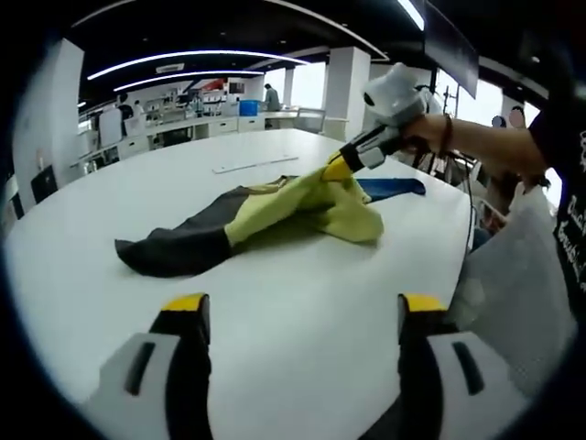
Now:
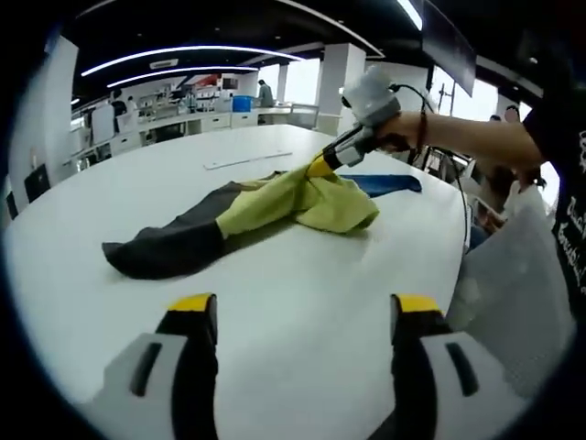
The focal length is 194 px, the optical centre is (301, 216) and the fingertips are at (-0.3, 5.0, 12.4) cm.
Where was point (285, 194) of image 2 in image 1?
[297, 199]
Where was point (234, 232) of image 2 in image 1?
[244, 235]
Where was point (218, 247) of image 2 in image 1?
[227, 249]
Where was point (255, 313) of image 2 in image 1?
[262, 313]
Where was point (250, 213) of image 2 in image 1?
[258, 216]
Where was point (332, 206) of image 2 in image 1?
[340, 211]
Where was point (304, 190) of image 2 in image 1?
[316, 194]
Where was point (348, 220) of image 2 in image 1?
[354, 225]
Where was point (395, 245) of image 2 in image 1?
[398, 248]
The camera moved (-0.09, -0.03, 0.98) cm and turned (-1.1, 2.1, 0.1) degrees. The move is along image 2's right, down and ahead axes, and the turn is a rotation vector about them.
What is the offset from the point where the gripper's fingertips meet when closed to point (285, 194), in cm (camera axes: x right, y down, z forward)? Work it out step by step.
Match in image 1: (297, 199)
Lens distortion: small
Without the rotation = (297, 199) rotated by (1.1, -2.1, -0.1) degrees = (290, 195)
Parallax in x = 290 - 285 = 5 px, too small to triangulate
Estimated depth: about 28.3 cm
Right of the camera = (x - centre x) * depth / focal length = (285 - 301) * 28.3 / 194 = -2.3 cm
Down from the camera = (y - centre y) * depth / focal length = (194 - 216) * 28.3 / 194 = -3.2 cm
Offset = (right, down, depth) - fingertips = (-2.3, -3.2, 28.3) - (-0.3, 5.0, 12.4) = (-2.0, -8.2, 15.9) cm
Would the fingertips close on that exact spot? no
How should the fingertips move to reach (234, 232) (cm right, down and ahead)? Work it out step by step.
Match in image 1: (244, 235)
Lens distortion: small
Without the rotation = (244, 235) rotated by (1.1, -2.1, -0.1) degrees = (236, 232)
Parallax in x = 236 - 234 = 2 px, too small to triangulate
Estimated depth: about 24.1 cm
Right of the camera: about -8.6 cm
Down from the camera: about 2.1 cm
Offset = (right, down, depth) - fingertips = (-8.6, 2.1, 24.1) - (-0.3, 5.0, 12.4) = (-8.3, -2.9, 11.7) cm
Would the fingertips close on that exact spot? no
